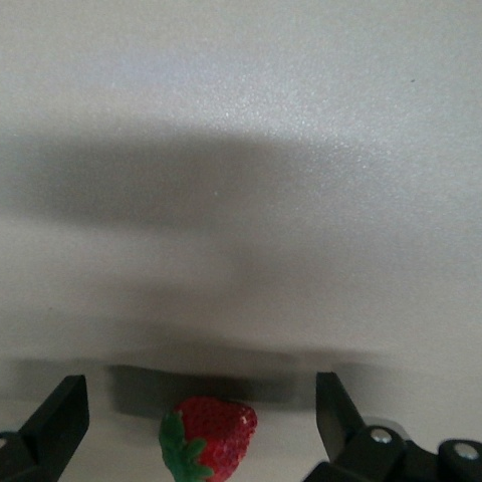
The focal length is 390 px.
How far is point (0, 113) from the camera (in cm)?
13.2
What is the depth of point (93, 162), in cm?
13.5
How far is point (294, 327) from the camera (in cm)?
14.7
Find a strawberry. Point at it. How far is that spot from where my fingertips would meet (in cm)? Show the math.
Where the fingertips would meet: at (202, 384), depth ≈ 16.4 cm
Strawberry: at (207, 432), depth ≈ 14.0 cm
Forward = object depth - fingertip depth = 14.0 - 16.4 = -2.4 cm
Right of the fingertips ≈ 0.3 cm
Down from the fingertips ≈ 0.9 cm
Total distance = √(forward² + right² + down²) = √((-2.4)² + 0.3² + 0.9²) = 2.6 cm
